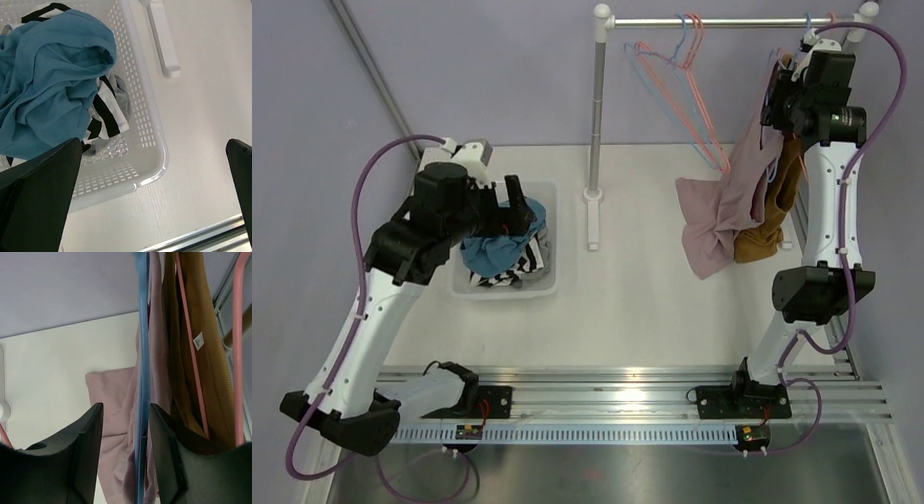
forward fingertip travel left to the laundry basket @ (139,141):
15.6cm
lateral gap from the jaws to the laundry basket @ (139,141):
3.4cm to the left
